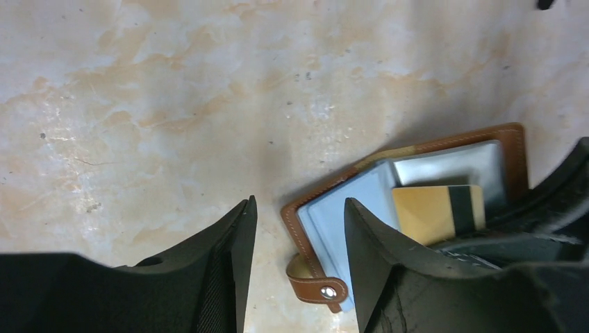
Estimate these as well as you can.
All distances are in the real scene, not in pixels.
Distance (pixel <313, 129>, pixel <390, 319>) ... 0.132 meters.
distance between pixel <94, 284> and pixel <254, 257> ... 0.172 meters.
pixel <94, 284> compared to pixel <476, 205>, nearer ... Pixel <94, 284>.
